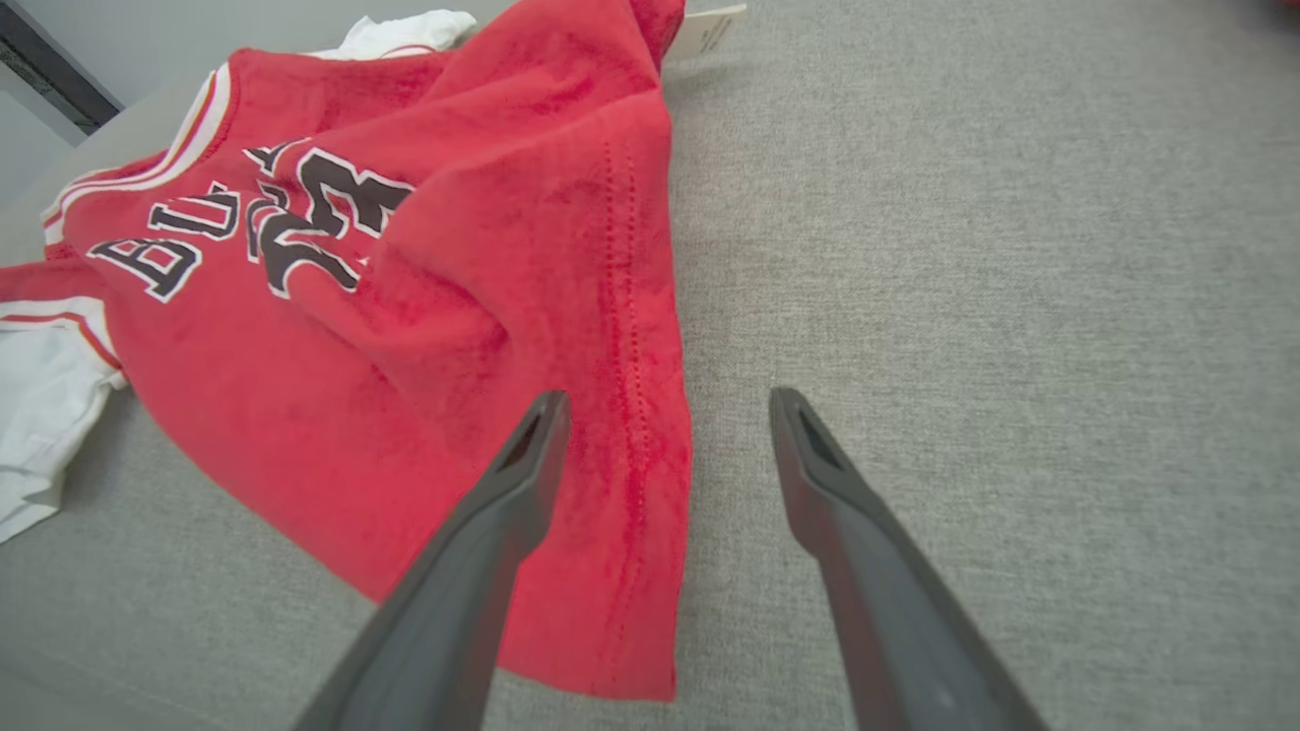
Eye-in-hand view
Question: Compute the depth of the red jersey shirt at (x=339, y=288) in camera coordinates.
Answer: Maybe 15.9 cm.

